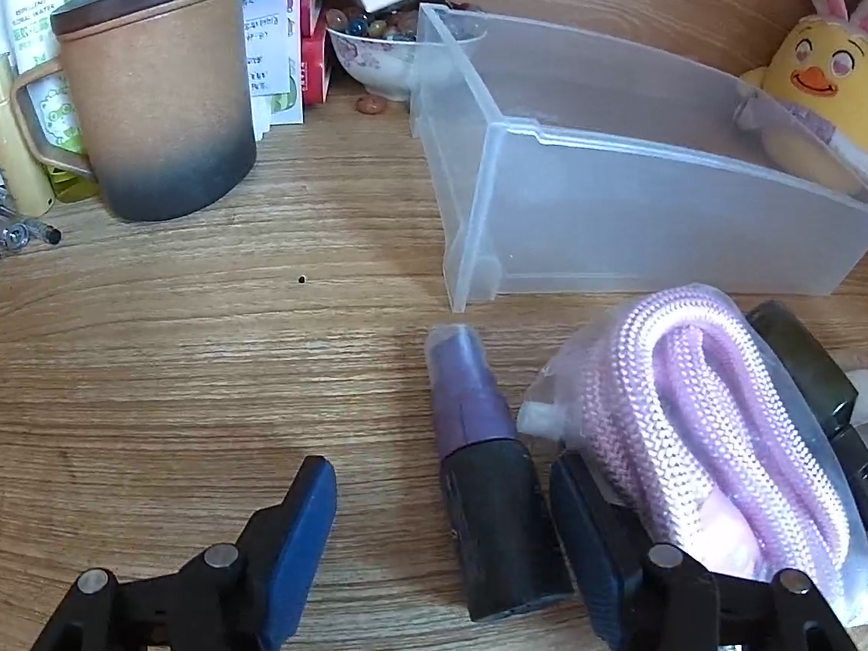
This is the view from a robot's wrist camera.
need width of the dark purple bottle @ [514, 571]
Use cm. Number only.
2.3
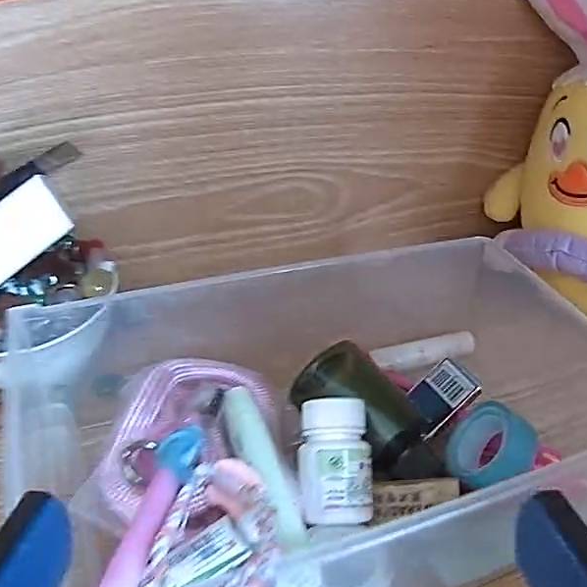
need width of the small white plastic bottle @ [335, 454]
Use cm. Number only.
2.9
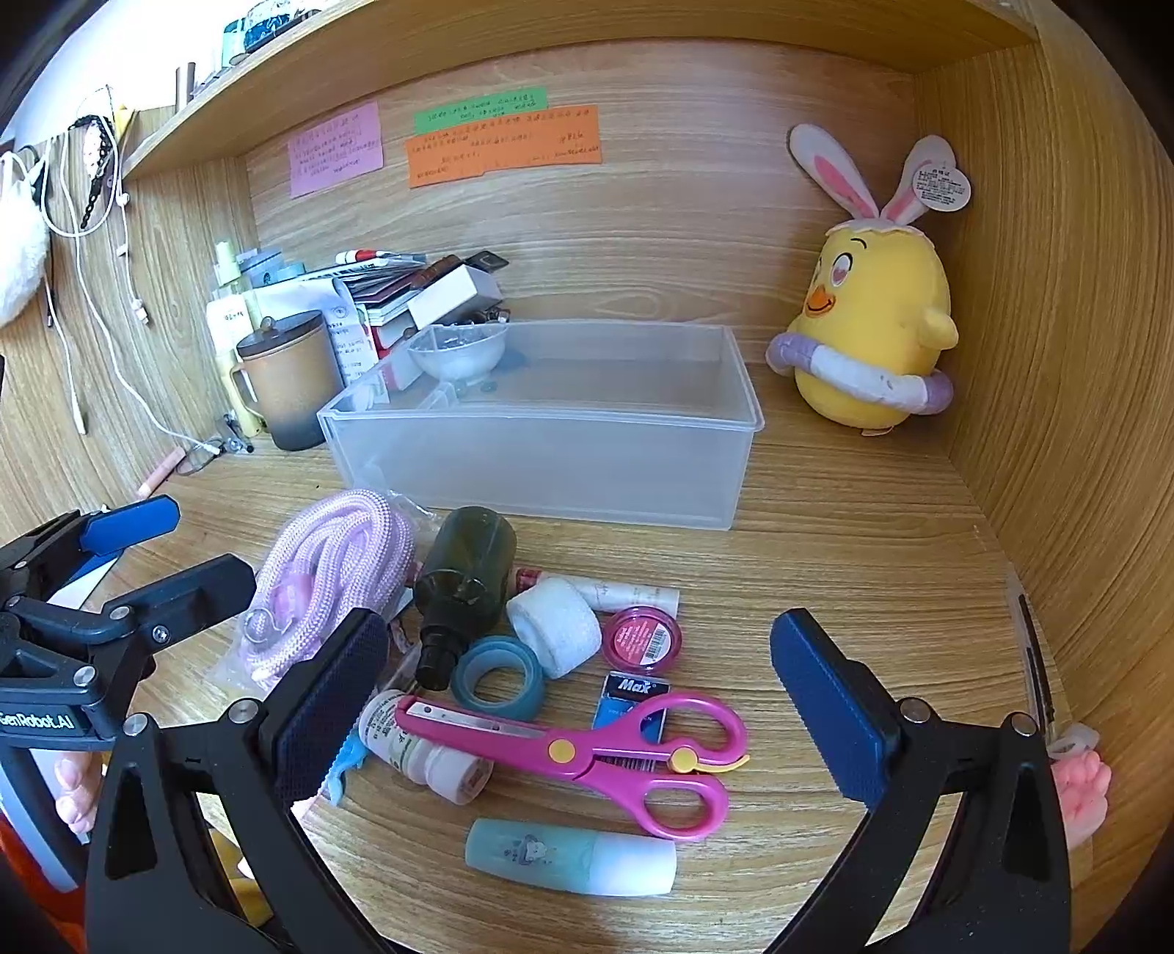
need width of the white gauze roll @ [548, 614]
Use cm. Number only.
3.0
